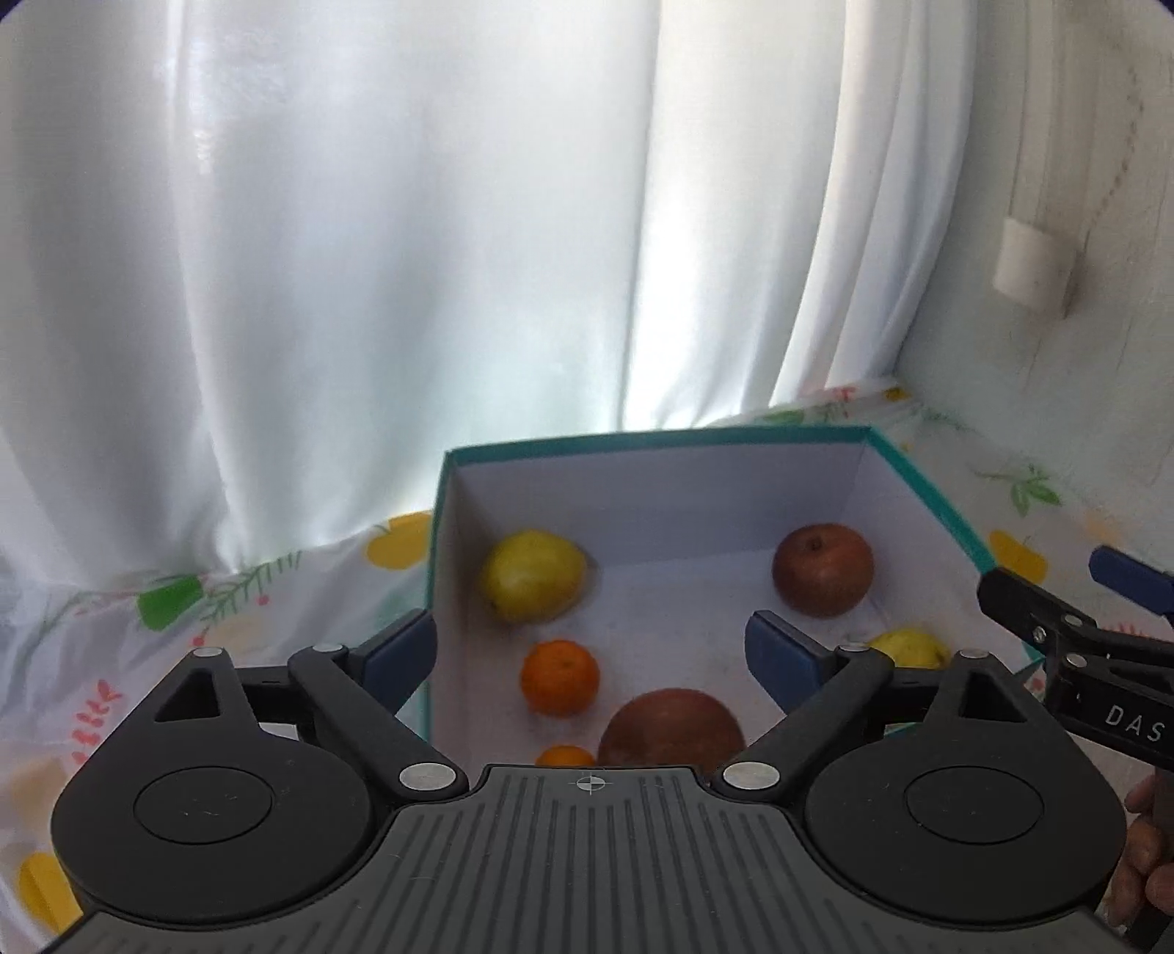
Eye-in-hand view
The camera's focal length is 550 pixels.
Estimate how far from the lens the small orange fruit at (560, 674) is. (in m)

I'd say 0.274 m.

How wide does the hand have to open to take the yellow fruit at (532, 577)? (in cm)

6.2 cm, roughly.

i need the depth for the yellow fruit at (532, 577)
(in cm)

The yellow fruit at (532, 577) sits about 31.0 cm away.

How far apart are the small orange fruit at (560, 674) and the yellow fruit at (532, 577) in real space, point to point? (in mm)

Roughly 60 mm in a straight line.

